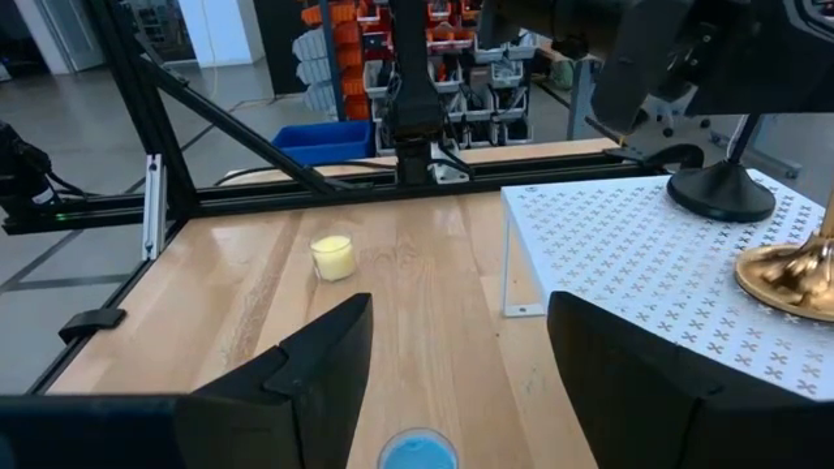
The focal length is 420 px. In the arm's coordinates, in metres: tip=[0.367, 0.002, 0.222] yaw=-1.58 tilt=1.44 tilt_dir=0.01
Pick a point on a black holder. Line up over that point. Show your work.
Black holder: pixel (714, 193)
Spot straight below the gripper: below the picture
Offset right in the picture: about 0.191 m
Offset up in the picture: about 0.186 m
Picture right, in the arm's axes = (cos(yaw), sin(yaw)) = (cos(-1.58), sin(-1.58)) = (-0.009, -1.000)
Picture up, in the arm's axes = (-sin(yaw), cos(yaw)) = (1.000, -0.009)
Move = offset right * picture right + offset up * picture up = 0.191 * (-0.009, -1.000) + 0.186 * (1.000, -0.009) = (0.184, -0.193) m
Goal = tip + move = (0.367, 0.002) + (0.184, -0.193) = (0.551, -0.191) m
Distance to move = sqrt(0.184^2 + (-0.193)^2) = 0.267 m
Lined up before moving (within 0.02 m)? 0.267 >= 0.02, so no
